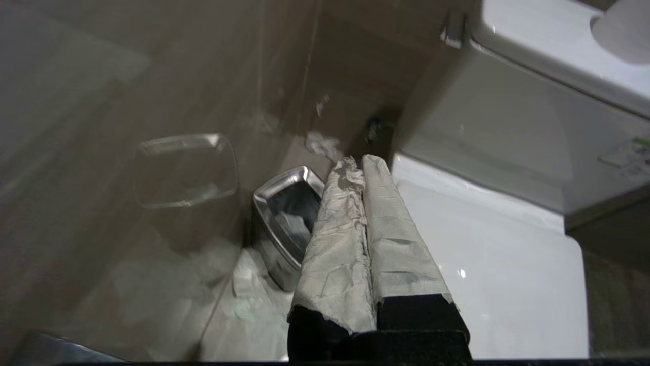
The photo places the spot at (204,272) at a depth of 66.8 centimeters.
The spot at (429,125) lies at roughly 60.2 centimeters from the camera.
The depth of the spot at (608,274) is 115.8 centimeters.
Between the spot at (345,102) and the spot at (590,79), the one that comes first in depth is the spot at (590,79).
